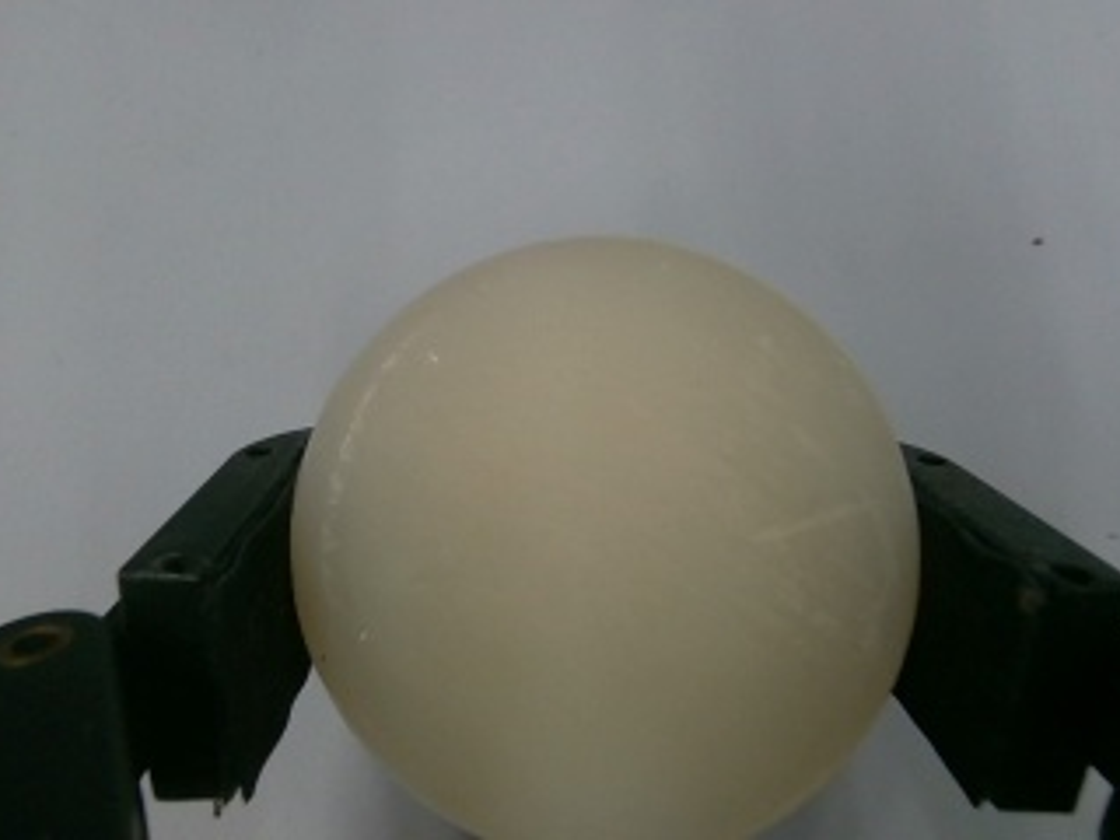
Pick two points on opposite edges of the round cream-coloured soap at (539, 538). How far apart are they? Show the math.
Real size ≈ 5.5 cm
Endpoints: (295, 538), (915, 538)
Size in the image = 915 - 295 = 620 px
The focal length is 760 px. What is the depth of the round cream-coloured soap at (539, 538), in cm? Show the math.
Distance = focal length × real size / size in the image = 760 × 5.5 / 620 = 6.7 cm
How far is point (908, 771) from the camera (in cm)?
10.6
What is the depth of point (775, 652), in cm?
6.1
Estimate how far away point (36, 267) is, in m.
0.127
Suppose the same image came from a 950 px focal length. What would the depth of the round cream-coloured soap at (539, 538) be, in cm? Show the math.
Distance = focal length × real size / size in the image = 950 × 5.5 / 620 = 8.4 cm
